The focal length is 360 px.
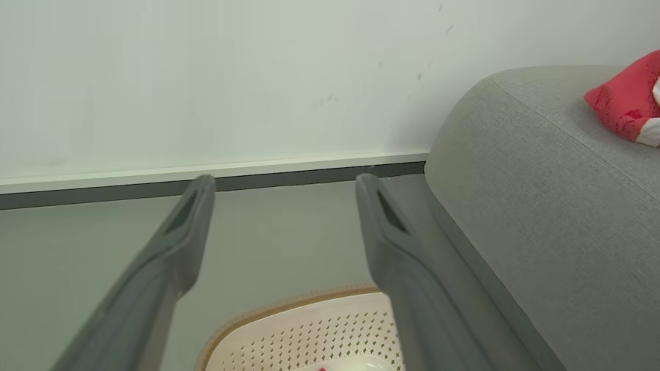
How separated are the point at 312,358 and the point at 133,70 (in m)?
0.504

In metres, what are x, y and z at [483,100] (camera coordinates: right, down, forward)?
(0.236, -0.132, 0.573)

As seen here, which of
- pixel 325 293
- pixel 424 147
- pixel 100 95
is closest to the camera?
pixel 325 293

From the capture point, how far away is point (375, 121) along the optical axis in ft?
2.403

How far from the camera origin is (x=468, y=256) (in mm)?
623

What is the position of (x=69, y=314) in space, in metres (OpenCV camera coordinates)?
(-0.385, 0.193, 0.477)

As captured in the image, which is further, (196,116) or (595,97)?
(196,116)

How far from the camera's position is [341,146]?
0.746 m

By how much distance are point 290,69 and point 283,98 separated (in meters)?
0.055

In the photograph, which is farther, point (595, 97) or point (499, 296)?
point (499, 296)

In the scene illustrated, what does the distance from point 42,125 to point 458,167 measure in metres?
0.681

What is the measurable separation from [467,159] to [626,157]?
0.198 metres

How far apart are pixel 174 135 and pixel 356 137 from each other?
36.2cm

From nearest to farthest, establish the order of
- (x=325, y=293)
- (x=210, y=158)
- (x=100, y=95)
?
(x=325, y=293)
(x=100, y=95)
(x=210, y=158)

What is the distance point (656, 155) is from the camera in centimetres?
42.4

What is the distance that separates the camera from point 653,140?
1.389ft

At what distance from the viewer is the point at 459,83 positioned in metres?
0.746

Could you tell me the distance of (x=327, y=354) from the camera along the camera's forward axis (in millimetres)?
501

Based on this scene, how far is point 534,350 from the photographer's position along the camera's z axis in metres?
0.525

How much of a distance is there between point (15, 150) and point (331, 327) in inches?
22.74

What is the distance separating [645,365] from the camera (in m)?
0.384

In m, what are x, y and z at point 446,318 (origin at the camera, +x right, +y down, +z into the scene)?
(0.023, 0.027, 0.075)

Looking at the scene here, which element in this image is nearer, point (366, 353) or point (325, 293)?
point (325, 293)
